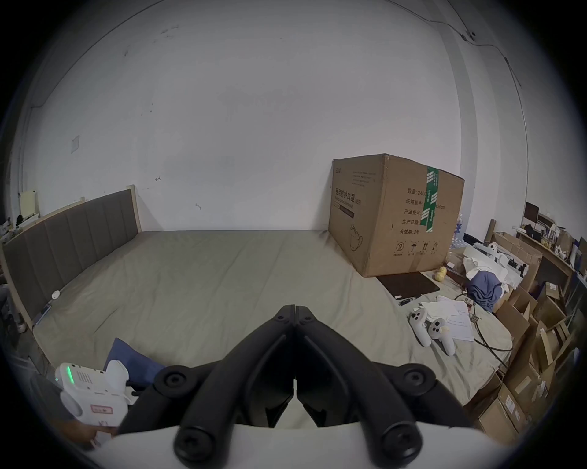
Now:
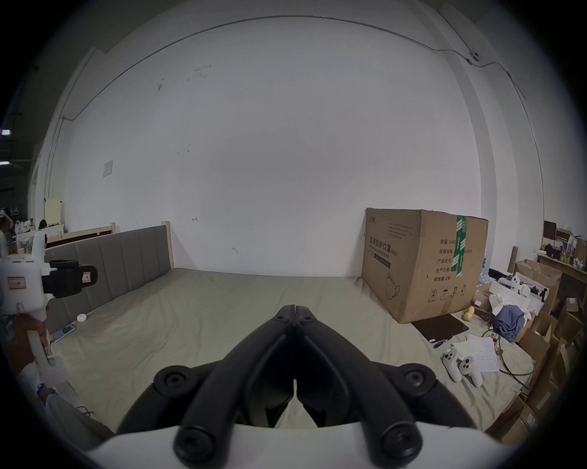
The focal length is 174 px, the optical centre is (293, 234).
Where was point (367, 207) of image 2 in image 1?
[334, 159]
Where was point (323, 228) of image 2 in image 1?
[287, 179]
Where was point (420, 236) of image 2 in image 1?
[383, 182]
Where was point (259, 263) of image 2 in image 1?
[222, 217]
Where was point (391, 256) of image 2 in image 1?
[355, 206]
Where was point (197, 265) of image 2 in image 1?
[163, 226]
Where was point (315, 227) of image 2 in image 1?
[278, 177]
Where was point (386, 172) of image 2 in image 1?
[356, 124]
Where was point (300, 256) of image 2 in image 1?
[264, 208]
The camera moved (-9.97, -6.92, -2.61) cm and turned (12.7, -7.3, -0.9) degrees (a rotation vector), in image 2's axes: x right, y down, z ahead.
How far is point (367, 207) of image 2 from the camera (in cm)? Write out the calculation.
Match in image 1: (334, 159)
Lens distortion: too large to triangulate
Depth by eye ≈ 114.2 cm
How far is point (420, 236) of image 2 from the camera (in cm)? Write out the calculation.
Match in image 1: (383, 182)
Lens distortion: too large to triangulate
Depth by eye ≈ 55.5 cm
